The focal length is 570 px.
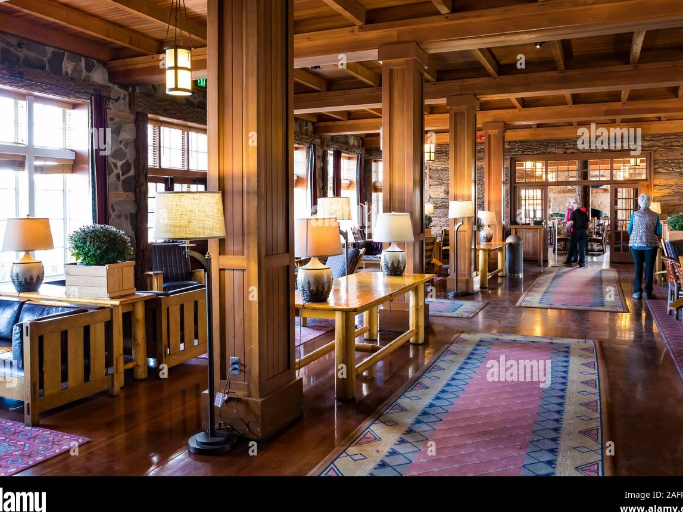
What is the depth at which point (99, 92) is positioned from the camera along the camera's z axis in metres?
7.66

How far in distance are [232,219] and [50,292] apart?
8.54 feet

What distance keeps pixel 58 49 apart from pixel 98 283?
4011 millimetres

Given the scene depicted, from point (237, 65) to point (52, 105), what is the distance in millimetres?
4953

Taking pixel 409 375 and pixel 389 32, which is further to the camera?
pixel 389 32

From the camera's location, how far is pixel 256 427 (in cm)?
351

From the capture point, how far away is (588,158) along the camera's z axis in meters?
14.9

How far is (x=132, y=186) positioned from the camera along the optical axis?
825 cm

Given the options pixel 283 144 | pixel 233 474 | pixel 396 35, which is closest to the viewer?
pixel 233 474

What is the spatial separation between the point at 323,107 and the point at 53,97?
480cm

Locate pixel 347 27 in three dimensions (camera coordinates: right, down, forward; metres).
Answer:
(0.07, -2.63, 6.51)

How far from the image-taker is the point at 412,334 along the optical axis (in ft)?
19.2

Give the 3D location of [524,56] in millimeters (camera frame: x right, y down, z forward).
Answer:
(2760, -3017, 8528)

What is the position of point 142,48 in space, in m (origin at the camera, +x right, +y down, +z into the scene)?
(-2.61, -2.73, 7.43)

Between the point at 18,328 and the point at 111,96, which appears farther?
the point at 111,96

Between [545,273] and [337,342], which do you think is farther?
[545,273]

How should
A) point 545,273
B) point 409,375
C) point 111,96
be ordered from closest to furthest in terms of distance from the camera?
point 409,375, point 111,96, point 545,273

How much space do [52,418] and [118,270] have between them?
1.28 m

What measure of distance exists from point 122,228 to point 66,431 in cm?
485

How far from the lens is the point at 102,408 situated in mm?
4137

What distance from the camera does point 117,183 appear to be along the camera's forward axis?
26.2 feet

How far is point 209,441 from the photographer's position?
3.36 meters

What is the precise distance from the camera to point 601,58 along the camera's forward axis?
27.9ft
